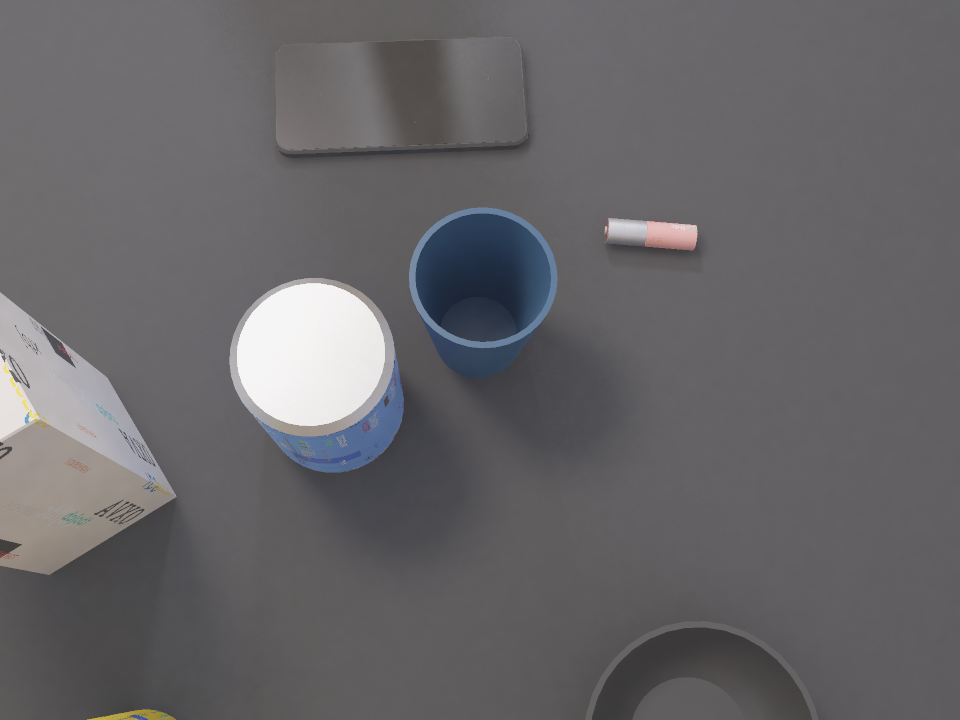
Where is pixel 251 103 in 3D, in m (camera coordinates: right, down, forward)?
(-0.134, -0.150, 0.640)

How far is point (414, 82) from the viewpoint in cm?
63.7

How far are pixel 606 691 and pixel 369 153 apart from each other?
0.322 meters

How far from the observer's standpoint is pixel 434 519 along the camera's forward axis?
0.581m

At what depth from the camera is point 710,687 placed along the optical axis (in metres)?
0.559

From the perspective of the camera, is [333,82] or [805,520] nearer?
[805,520]

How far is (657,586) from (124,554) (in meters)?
0.279

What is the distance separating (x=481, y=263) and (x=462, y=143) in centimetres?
9.5

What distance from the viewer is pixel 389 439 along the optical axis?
1.884ft

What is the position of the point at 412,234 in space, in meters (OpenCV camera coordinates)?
(-0.038, -0.071, 0.622)

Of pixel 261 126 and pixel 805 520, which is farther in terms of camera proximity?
pixel 261 126

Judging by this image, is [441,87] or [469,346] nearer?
[469,346]

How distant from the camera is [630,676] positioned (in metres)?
0.549

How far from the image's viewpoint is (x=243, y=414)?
593 millimetres

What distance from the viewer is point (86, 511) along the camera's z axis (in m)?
0.511

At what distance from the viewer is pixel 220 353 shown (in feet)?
1.973

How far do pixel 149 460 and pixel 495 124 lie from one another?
10.55 inches
